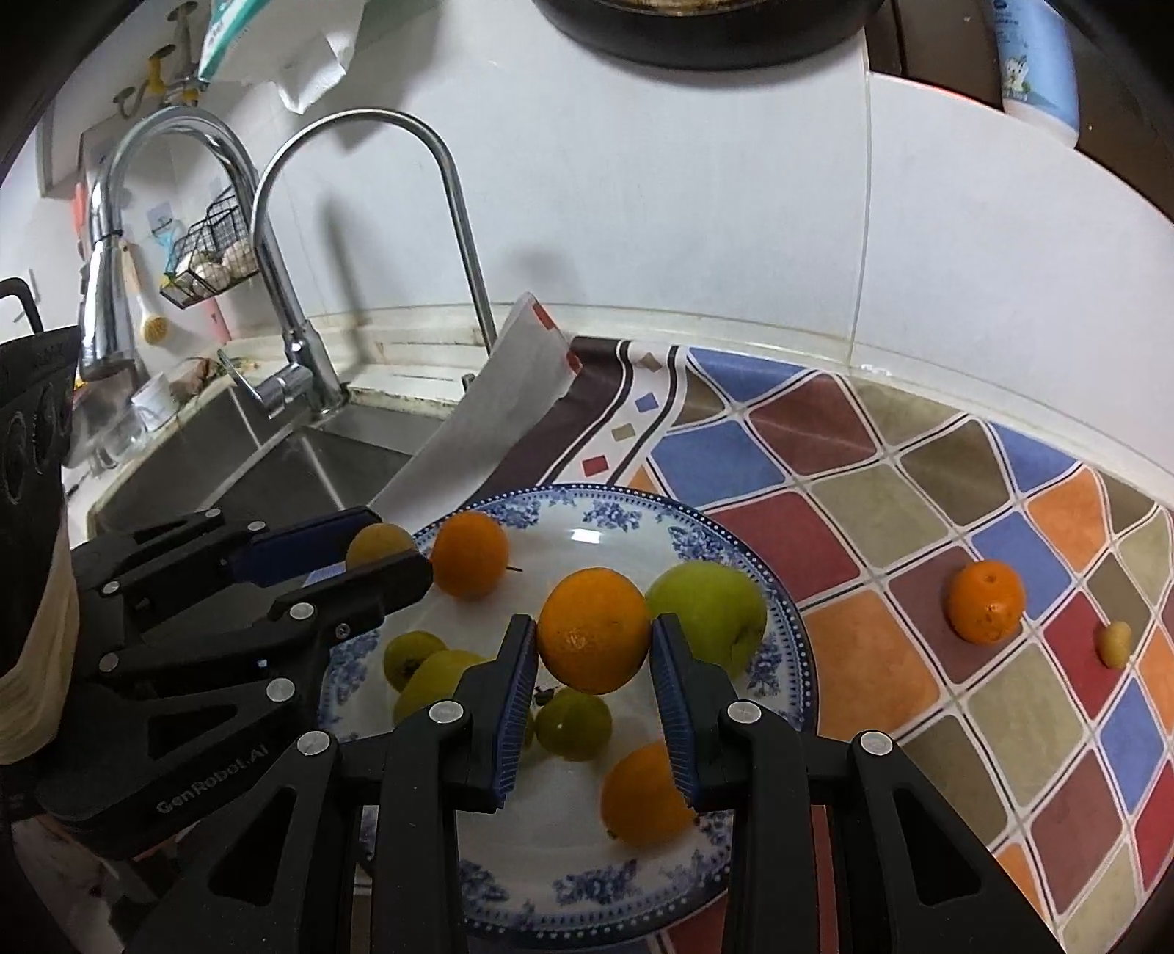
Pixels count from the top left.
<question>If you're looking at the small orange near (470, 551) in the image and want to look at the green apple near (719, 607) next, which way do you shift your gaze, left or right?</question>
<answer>Right</answer>
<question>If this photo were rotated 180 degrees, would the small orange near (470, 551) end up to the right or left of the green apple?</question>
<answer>Right</answer>
